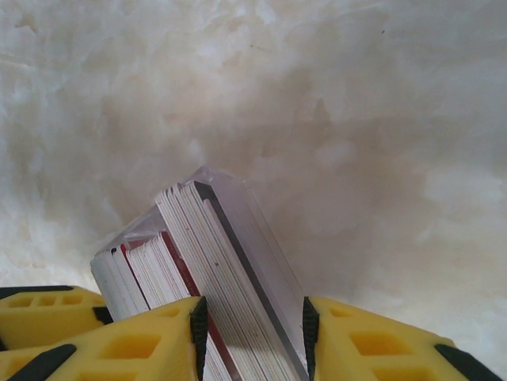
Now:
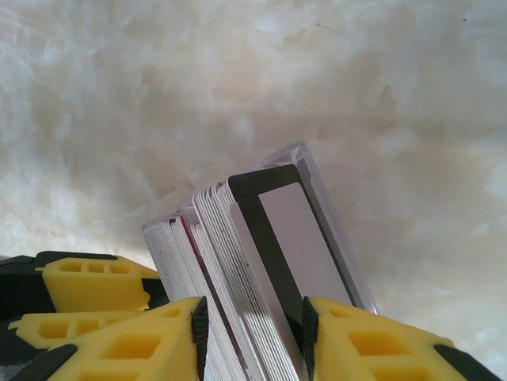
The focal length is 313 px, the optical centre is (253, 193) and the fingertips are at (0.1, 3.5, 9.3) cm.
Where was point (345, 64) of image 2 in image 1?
[280, 82]
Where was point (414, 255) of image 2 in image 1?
[363, 265]
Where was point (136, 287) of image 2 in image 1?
[88, 317]
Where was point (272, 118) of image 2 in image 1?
[219, 139]
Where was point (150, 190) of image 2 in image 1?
[116, 216]
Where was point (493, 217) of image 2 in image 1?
[434, 222]
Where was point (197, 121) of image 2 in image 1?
[152, 148]
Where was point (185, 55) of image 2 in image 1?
[137, 86]
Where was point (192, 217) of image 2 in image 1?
[131, 244]
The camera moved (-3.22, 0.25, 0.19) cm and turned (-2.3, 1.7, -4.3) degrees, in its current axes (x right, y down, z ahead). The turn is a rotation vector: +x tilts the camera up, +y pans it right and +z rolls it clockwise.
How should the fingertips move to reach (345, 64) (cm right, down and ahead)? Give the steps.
Same point in image 1: (280, 82)
Lens distortion: small
Without the rotation = (280, 82) rotated by (2.3, -1.7, 4.3) degrees = (280, 70)
Disparity in x = 280 − 345 = -65 px
Pixels from centre = 280 − 253 = 27 px
Depth = (focal length × move right − pixels from centre × move ahead) ÷ disparity = (313 × (-3.22) − 27 × 0.19) ÷ (-65) = (-1007.86 − 5.13) ÷ (-65) = -1012.99 ÷ (-65) = 15.6 cm
Right of the camera = (x − centre x) × depth ÷ focal length = (345 − 253) × 15.6 ÷ 313 = 4.6 cm
Down from the camera = (y − centre y) × depth ÷ focal length = (64 − 193) × 15.6 ÷ 313 = -6.4 cm
Offset = (right, down, depth) − fingertips = (4.6, -6.4, 15.6) − (0.1, 3.5, 9.3) = (4.5, -9.9, 6.3) cm
Is that point where the fingertips would close? no
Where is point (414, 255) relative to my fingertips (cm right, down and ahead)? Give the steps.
Same point in image 1: (363, 265)
Lens distortion: small
Without the rotation = (363, 265) rotated by (2.3, -1.7, 4.3) degrees = (347, 259)
Disparity in x = 347 − 414 = -67 px
Pixels from centre = 347 − 253 = 94 px
Depth = (focal length × move right − pixels from centre × move ahead) ÷ disparity = (313 × (-3.22) − 94 × 0.19) ÷ (-67) = (-1007.86 − 17.86) ÷ (-67) = -1025.72 ÷ (-67) = 15.3 cm
Right of the camera = (x − centre x) × depth ÷ focal length = (414 − 253) × 15.3 ÷ 313 = 7.9 cm
Down from the camera = (y − centre y) × depth ÷ focal length = (255 − 193) × 15.3 ÷ 313 = 3.0 cm
Offset = (right, down, depth) − fingertips = (7.9, 3.0, 15.3) − (0.1, 3.5, 9.3) = (7.8, -0.5, 6.0) cm
Is that point where the fingertips would close? no
